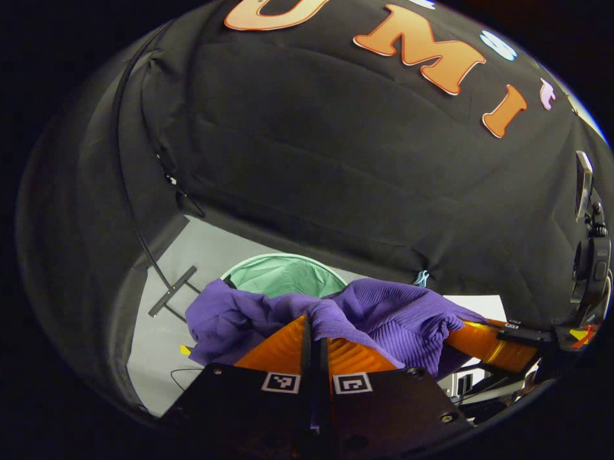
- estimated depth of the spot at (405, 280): 1.149 meters
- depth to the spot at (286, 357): 0.081 meters
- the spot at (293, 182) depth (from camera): 0.719 meters
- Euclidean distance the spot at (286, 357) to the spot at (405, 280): 1.276 meters
